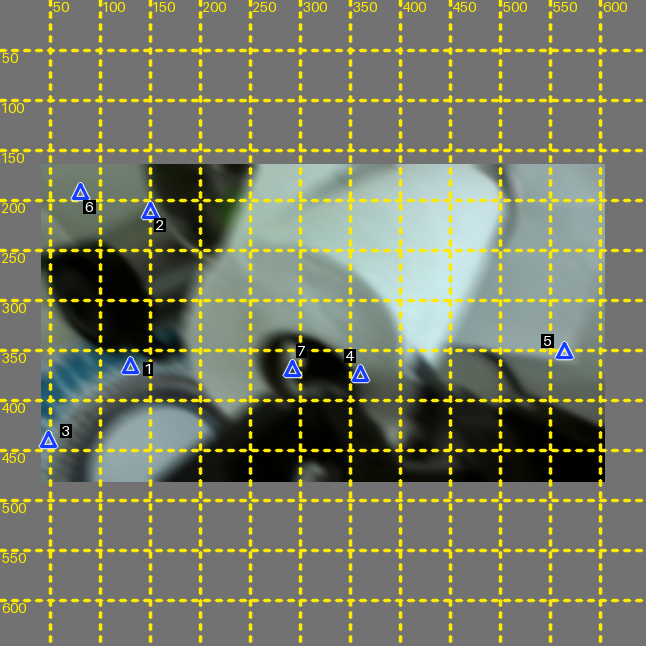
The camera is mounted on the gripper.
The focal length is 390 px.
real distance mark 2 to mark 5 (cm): 51.3
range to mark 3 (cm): 48.8
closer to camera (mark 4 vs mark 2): mark 4
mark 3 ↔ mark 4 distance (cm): 51.5
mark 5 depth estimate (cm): 41.5
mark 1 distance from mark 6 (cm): 29.4
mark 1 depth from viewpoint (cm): 53.8
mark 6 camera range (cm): 60.3
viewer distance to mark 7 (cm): 15.6
